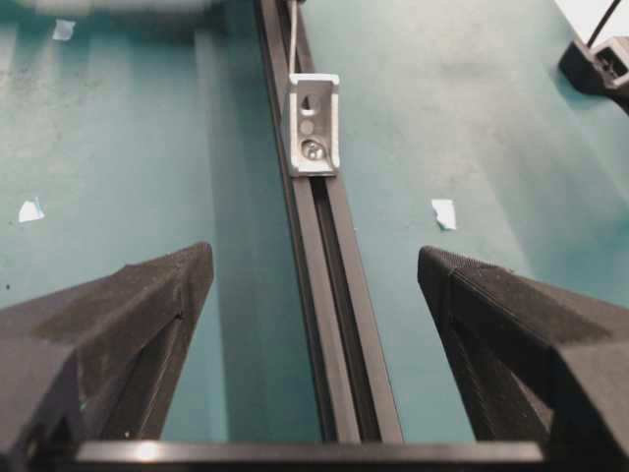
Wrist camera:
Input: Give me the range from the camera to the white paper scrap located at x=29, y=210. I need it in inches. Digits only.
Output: 9.9
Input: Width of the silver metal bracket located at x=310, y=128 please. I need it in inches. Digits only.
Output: 0.8
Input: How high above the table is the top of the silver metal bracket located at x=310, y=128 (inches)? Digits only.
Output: 2.5
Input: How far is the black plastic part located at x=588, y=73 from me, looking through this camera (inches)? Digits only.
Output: 14.3
